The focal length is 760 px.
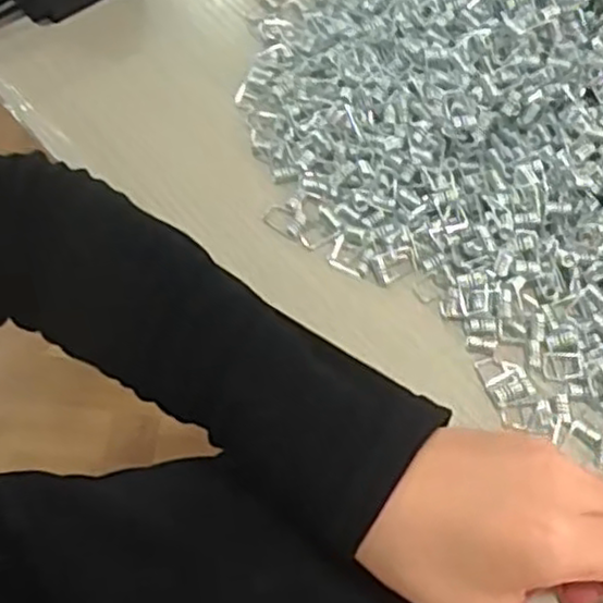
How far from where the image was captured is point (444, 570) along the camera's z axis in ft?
0.92

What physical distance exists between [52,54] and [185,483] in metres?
0.27

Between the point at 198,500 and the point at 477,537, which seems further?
the point at 198,500

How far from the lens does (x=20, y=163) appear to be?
35.9cm

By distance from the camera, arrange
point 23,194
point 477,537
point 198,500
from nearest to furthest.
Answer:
point 477,537, point 23,194, point 198,500

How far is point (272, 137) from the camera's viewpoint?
42.2cm

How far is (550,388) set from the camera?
0.36 meters

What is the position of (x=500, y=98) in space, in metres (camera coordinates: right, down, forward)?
(0.109, -0.111, 0.405)

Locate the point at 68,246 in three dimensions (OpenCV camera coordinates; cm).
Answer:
(-10.2, -2.4, 33.5)

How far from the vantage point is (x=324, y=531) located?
0.38 metres

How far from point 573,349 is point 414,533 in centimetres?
13.7

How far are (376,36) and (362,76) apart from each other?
0.109ft

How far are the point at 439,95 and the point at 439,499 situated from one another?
0.22 meters

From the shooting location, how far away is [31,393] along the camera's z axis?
1.12 meters

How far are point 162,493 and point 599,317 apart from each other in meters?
0.26

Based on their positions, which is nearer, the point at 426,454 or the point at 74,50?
the point at 426,454

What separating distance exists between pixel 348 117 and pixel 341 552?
0.23 m

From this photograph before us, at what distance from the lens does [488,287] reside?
1.229 ft

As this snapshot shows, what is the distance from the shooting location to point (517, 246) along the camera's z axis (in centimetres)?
37.8

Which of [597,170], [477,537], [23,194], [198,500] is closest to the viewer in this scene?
[477,537]

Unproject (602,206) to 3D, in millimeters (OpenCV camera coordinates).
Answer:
(153, -48, 380)

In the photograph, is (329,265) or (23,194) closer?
(23,194)

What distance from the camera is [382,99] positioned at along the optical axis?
1.358 feet
